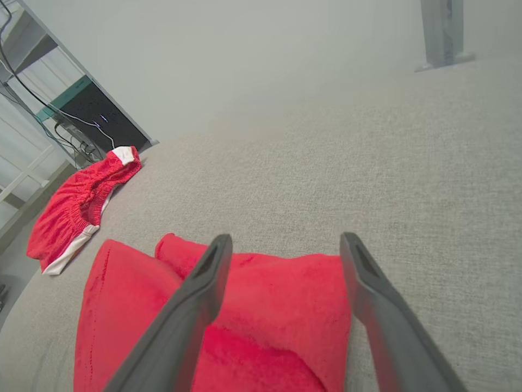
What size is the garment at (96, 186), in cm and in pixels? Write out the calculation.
True span ≈ 24.7 cm
Opposite edges: (35, 258), (131, 146)
Span in the image = √((131 − 35)² + (258 − 146)²) = 148 px
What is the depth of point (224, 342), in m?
0.164
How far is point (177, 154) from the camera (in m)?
0.468
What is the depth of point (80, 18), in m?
0.696
